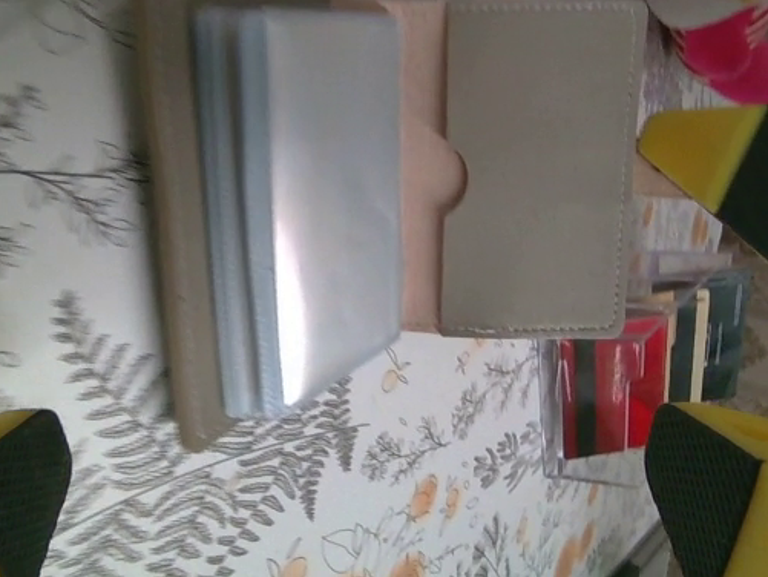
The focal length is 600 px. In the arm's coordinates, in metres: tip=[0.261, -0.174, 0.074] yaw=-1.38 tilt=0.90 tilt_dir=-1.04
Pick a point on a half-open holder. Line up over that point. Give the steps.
Half-open holder: pixel (517, 92)
Where the gripper would land: (159, 346)
Offset right in the picture ≈ 0.102 m
Offset up in the picture ≈ 0.053 m
Picture right, in the arm's axes = (cos(yaw), sin(yaw)) = (cos(-1.38), sin(-1.38)) = (0.190, -0.982)
Picture up, in the arm's axes = (-sin(yaw), cos(yaw)) = (0.982, 0.190)
Move = offset right · picture right + offset up · picture up = 0.102 · (0.190, -0.982) + 0.053 · (0.982, 0.190) = (0.071, -0.090) m
New position = tip + move = (0.261, -0.174) + (0.071, -0.090) = (0.332, -0.264) m
Distance to move = √(0.071² + (-0.090)²) = 0.115 m
Lined up already (within 0.02 m)? 0.115 ≥ 0.02, so no
